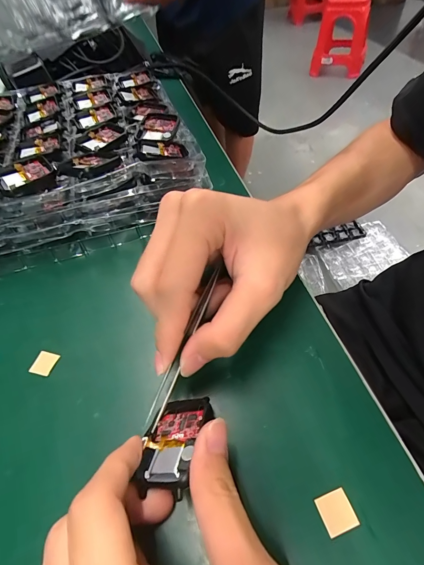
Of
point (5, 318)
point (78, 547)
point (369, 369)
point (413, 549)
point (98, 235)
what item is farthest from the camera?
point (369, 369)

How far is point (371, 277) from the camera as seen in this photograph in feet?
3.515

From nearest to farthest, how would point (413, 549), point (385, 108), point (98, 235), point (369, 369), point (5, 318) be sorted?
point (413, 549), point (5, 318), point (98, 235), point (369, 369), point (385, 108)

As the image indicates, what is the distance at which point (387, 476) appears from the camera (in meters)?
0.160

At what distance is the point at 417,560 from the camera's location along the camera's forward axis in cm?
14.1

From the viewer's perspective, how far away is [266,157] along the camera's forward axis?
1504 mm

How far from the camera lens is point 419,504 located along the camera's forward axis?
15.2 centimetres

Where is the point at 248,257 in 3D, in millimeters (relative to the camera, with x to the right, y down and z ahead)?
(21, -14, 175)

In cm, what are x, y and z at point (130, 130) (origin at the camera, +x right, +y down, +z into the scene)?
(-8.3, -15.6, 31.5)

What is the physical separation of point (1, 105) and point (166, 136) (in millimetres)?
241

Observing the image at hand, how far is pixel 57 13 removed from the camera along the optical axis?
0.910 ft

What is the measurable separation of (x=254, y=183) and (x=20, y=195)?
1.390m

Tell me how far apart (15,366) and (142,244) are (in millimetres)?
136

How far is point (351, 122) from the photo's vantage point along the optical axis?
68.58 inches

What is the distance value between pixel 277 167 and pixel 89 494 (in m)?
1.606

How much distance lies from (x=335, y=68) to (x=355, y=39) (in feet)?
0.565

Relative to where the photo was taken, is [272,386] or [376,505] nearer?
[376,505]

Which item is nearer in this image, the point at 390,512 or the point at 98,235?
the point at 390,512

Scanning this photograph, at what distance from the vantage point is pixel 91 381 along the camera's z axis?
20.5 cm

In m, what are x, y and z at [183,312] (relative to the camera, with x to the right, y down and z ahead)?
(-0.015, 0.016, 0.166)

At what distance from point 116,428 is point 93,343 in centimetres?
6.3

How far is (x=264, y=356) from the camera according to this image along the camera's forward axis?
8.26 inches

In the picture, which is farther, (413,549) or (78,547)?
(413,549)
